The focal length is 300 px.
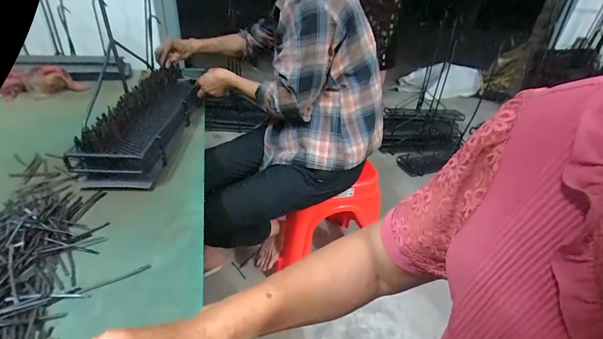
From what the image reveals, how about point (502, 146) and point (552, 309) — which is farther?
point (502, 146)

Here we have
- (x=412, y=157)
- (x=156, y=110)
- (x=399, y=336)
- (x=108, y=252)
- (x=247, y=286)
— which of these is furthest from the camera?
(x=412, y=157)

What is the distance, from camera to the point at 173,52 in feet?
3.10

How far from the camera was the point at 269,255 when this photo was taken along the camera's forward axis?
43.48 inches

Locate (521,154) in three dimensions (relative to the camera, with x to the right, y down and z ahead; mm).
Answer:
(150, -11, 206)

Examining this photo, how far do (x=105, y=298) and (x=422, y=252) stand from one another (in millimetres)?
432

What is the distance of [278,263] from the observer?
1.10m

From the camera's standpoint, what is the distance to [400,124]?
247.6 centimetres

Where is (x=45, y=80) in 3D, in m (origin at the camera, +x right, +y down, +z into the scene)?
(-0.854, -0.297, 1.009)

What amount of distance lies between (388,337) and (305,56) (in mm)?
945

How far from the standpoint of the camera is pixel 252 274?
1260 millimetres

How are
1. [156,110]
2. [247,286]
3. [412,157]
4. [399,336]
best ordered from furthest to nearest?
[412,157]
[247,286]
[399,336]
[156,110]

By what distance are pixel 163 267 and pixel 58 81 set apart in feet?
3.10

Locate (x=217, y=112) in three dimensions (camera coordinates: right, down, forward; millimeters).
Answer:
(-623, -427, 2249)

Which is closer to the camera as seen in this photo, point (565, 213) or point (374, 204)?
point (565, 213)

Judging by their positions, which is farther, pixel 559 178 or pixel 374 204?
pixel 374 204

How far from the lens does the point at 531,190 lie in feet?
0.64

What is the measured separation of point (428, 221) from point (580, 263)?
10.5 centimetres

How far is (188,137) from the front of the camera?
840 mm

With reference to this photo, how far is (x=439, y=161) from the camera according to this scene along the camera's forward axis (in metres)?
2.04

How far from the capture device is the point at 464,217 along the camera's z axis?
9.27 inches

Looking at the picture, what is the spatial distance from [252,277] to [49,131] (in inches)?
33.42

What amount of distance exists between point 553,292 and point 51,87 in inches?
52.85
